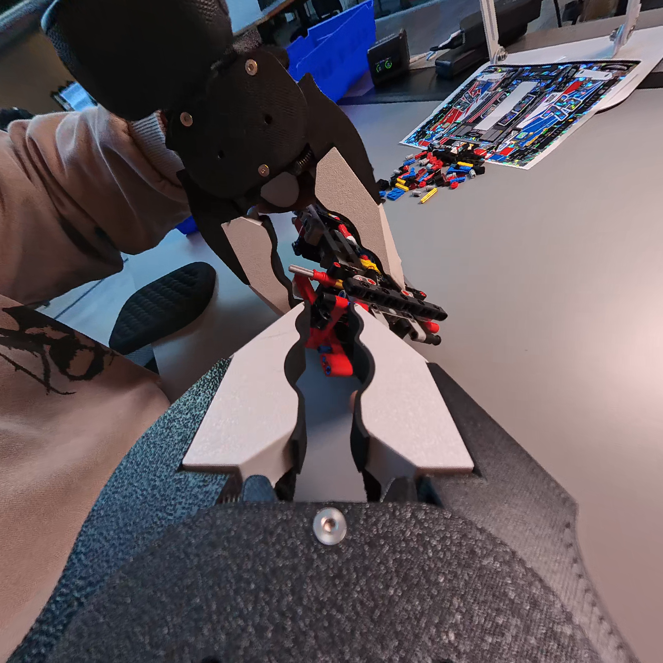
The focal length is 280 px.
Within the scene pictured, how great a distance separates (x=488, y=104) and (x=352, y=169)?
35.3 cm

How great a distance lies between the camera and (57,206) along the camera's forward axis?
0.27m

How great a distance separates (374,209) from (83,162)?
268 millimetres

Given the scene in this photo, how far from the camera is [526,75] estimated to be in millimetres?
355

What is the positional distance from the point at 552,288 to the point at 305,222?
19.4 cm

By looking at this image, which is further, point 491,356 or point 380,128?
point 380,128

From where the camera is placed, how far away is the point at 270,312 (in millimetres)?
327

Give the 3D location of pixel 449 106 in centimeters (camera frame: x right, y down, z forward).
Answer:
(17.1, -32.6, 40.4)

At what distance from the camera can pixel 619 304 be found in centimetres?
18.4

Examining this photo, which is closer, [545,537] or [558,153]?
[545,537]

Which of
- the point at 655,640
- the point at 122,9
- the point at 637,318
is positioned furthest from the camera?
the point at 637,318

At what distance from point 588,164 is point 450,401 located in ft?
1.06

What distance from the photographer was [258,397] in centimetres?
8.0

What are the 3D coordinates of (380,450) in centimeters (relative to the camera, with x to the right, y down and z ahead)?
(1.2, 2.9, 6.9)

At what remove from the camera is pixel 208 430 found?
71 mm

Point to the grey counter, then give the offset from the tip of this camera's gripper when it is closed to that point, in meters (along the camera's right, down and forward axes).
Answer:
(538, 323), offset (0.148, 0.008, 0.046)

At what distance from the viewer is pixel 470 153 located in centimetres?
32.4

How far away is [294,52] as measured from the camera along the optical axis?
0.72 meters
